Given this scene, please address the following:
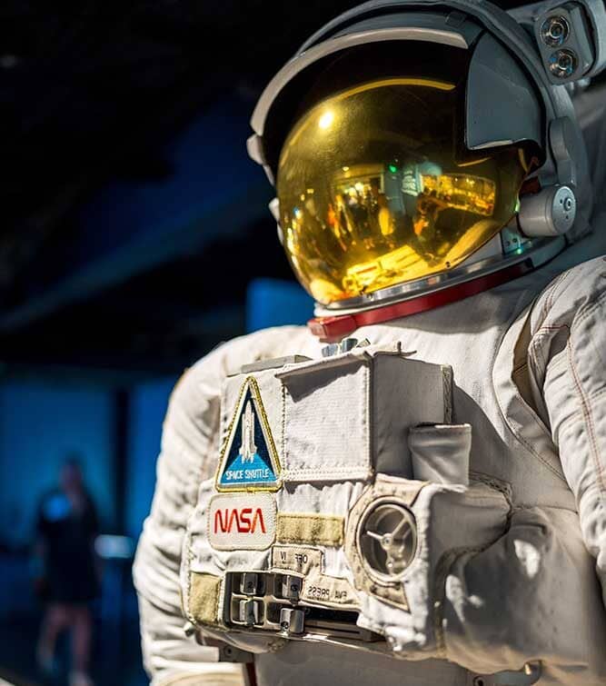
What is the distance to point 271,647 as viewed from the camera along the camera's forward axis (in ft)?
3.52

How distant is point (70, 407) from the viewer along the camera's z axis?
8.11 metres

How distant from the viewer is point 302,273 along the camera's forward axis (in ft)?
3.92

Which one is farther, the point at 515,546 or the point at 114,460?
the point at 114,460

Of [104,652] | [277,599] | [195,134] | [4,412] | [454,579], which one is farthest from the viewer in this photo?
[4,412]

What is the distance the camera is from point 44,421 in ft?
26.3

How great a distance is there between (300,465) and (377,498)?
0.42 ft

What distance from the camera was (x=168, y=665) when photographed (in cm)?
131

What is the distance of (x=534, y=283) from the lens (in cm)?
104

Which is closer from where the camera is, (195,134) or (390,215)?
(390,215)

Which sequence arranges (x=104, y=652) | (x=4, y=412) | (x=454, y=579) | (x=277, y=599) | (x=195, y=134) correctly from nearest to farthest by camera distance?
1. (x=454, y=579)
2. (x=277, y=599)
3. (x=195, y=134)
4. (x=104, y=652)
5. (x=4, y=412)

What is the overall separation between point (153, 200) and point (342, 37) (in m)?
2.42

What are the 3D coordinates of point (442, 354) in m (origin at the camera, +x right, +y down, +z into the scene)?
(0.15, 0.01, 1.04)

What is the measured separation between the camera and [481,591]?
0.84 meters

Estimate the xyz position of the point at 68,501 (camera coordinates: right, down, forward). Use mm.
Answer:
(-1071, 723, 4285)

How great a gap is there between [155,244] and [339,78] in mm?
2364

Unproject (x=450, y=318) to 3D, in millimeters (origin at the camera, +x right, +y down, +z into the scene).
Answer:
(166, -28, 1059)

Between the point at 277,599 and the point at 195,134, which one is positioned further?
the point at 195,134

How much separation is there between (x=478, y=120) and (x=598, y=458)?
0.39 m

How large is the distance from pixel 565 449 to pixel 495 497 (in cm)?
8

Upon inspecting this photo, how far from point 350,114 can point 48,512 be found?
3607 mm

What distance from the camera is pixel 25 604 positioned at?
252 inches

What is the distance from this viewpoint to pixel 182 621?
130 centimetres
